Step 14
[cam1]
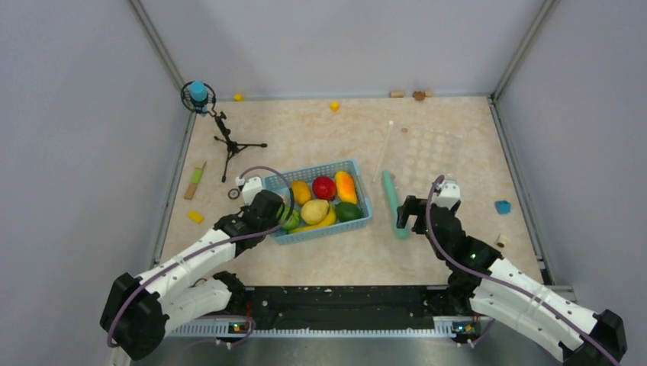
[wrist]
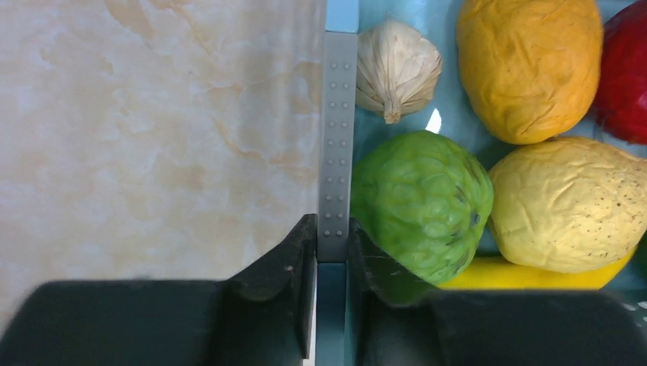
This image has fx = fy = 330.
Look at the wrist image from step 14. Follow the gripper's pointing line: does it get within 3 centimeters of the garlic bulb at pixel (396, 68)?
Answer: No
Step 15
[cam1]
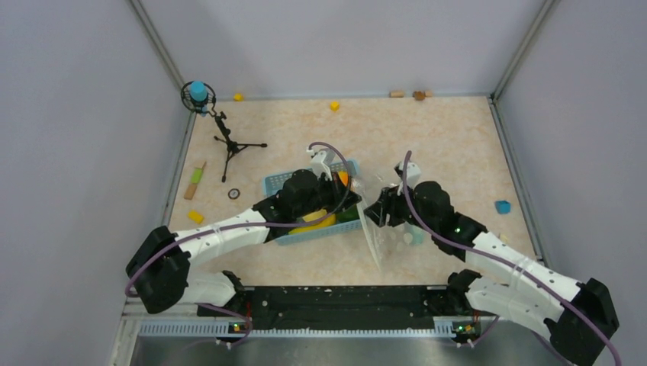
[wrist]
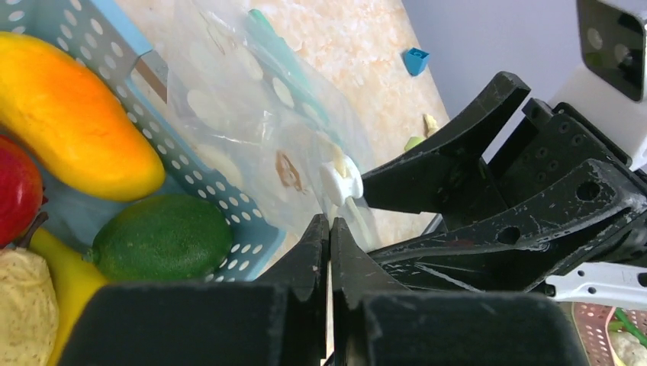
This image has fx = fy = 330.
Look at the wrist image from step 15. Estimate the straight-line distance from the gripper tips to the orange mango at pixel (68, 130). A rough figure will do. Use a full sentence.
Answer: The orange mango at pixel (68, 130) sits 16 centimeters from the gripper's fingertips.
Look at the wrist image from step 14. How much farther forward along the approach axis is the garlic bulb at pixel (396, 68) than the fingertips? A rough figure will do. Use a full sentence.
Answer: Ignoring sideways offset, the garlic bulb at pixel (396, 68) is ahead of the fingertips along the approach axis by 5 centimeters.
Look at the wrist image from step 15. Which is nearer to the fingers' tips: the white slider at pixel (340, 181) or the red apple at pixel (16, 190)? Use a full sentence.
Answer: Comparing distances from the fingertips to the white slider at pixel (340, 181) and to the red apple at pixel (16, 190), the shorter one belongs to the white slider.
